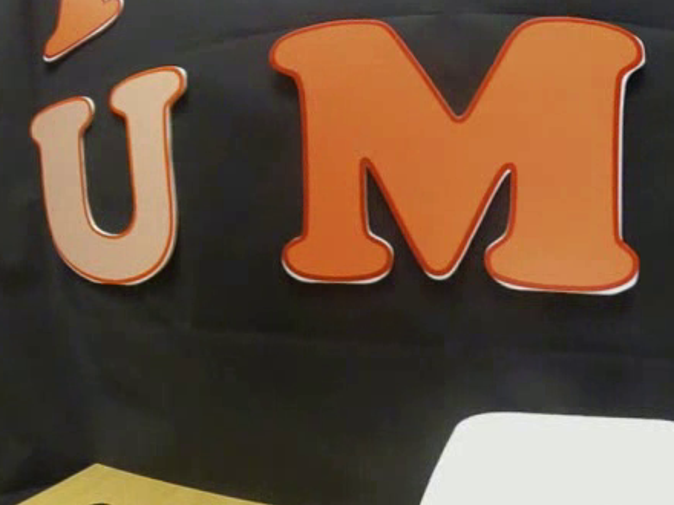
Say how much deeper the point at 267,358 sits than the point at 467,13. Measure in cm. 14.7cm
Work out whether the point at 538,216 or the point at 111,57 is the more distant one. The point at 111,57
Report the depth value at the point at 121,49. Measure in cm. 51.6cm
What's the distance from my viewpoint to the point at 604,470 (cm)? 23.1cm
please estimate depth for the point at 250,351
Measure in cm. 54.8cm
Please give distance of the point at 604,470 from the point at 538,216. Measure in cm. 25.1cm
